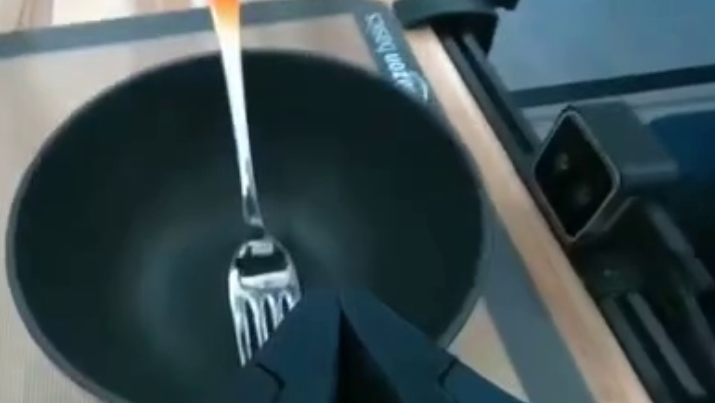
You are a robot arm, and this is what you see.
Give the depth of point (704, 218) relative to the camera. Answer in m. 0.579 meters
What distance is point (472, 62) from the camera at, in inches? 14.6 inches
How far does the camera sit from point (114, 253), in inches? 8.8 inches
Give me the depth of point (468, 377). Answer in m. 0.072 meters
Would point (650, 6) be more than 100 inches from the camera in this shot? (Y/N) N
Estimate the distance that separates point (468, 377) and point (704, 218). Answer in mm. 587 millimeters
